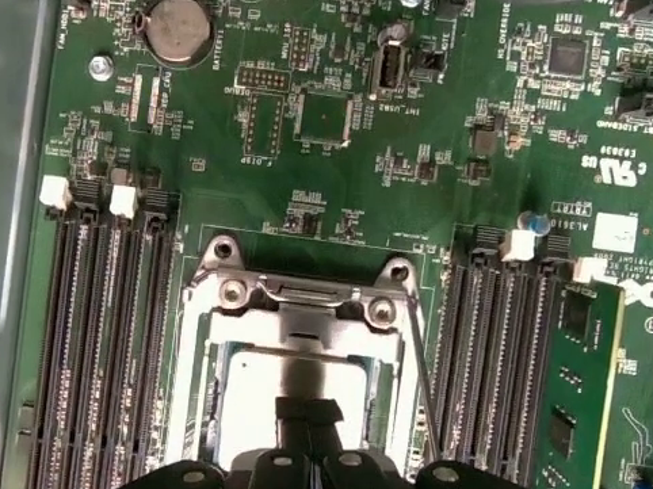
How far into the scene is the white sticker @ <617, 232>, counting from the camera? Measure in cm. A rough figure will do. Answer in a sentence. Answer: From where the picture was taken, the white sticker @ <617, 232> is about 17 cm away.
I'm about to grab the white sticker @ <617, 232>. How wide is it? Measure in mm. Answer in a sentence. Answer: For the white sticker @ <617, 232>, the width is 14 mm.
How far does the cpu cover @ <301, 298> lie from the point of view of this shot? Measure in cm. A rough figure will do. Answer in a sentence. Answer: The cpu cover @ <301, 298> appears at a camera distance of 17 cm.
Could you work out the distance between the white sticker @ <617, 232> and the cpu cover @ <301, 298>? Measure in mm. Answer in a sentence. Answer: Measured in 3D, the distance from the white sticker @ <617, 232> to the cpu cover @ <301, 298> is 102 mm.
